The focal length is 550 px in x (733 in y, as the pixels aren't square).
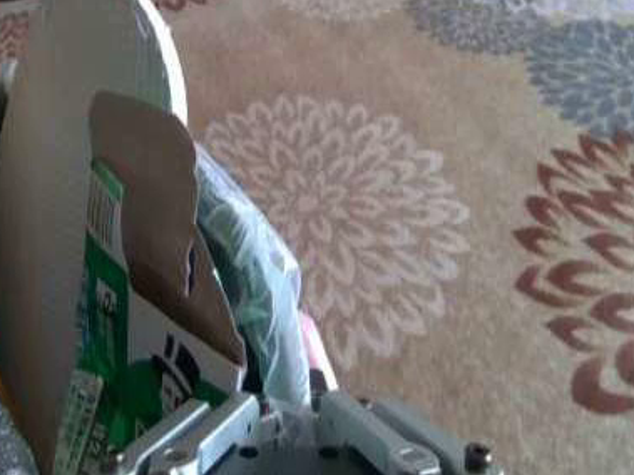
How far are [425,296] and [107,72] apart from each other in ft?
1.82

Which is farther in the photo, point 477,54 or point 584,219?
point 477,54

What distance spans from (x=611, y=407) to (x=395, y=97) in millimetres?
493

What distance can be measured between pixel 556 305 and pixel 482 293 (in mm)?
85

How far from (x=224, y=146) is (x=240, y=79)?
163mm

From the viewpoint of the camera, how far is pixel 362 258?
2.392 ft

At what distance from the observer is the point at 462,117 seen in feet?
3.03

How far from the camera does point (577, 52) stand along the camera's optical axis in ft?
3.49

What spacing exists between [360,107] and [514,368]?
0.43m

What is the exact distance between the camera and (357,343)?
25.53 inches

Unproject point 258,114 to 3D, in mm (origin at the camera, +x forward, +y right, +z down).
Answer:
(917, -101, -158)

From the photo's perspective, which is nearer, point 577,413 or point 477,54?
point 577,413

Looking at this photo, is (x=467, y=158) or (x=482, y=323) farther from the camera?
(x=467, y=158)

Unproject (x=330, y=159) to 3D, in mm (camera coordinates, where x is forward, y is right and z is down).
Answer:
(849, 19, -91)

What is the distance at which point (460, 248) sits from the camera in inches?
29.46

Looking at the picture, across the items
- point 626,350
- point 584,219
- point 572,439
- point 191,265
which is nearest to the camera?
point 191,265

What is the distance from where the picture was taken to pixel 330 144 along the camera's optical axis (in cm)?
87.2

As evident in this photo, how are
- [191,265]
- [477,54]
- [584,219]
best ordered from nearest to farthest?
[191,265] < [584,219] < [477,54]

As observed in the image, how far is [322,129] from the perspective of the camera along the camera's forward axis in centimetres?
89.6

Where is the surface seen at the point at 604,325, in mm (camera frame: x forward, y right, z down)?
(684, 333, 76)

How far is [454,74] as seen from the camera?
1006 millimetres

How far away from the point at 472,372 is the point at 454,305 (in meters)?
0.07

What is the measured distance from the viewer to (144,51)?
7.29 inches
